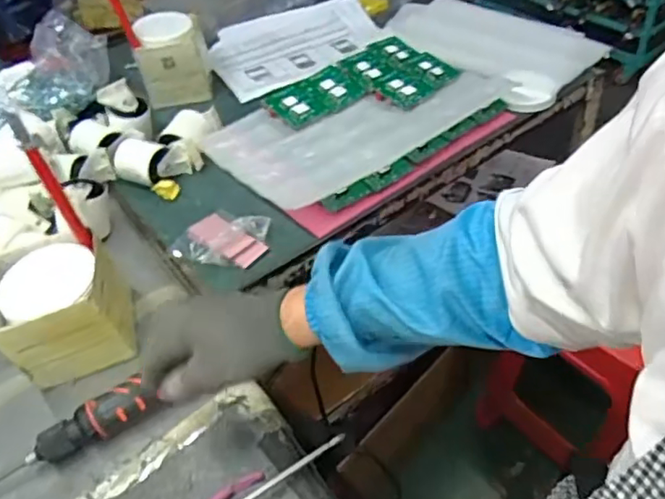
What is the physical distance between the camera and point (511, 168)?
3.958 feet

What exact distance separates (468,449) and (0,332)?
3.081ft

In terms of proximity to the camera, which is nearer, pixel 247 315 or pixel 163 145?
pixel 247 315

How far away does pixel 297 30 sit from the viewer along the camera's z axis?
118.2 centimetres

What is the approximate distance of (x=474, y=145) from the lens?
0.844 meters

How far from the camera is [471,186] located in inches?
45.37

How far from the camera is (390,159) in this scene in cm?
79.6

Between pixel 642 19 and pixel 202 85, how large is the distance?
192.4 centimetres

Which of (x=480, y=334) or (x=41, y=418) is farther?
(x=41, y=418)

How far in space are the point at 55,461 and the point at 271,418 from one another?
201 millimetres

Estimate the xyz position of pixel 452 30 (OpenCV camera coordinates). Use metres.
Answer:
(0.244, -0.442, 1.141)

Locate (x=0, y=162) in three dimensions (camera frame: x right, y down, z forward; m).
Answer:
(-0.430, -0.115, 0.791)

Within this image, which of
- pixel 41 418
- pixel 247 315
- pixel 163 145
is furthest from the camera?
pixel 163 145

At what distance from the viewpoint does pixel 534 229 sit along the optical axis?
334mm

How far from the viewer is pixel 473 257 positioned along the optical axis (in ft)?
1.306

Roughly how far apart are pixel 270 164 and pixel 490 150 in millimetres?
330

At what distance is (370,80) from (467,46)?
33.6 cm

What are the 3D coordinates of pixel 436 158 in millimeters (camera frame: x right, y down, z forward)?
(151, -130, 821)

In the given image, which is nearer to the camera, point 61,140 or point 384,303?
point 384,303

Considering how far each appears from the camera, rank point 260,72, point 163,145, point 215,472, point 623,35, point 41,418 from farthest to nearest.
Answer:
point 623,35
point 260,72
point 163,145
point 41,418
point 215,472

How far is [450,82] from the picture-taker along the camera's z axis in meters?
0.902

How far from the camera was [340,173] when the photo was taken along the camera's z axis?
2.547ft

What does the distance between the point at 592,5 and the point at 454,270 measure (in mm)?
2408
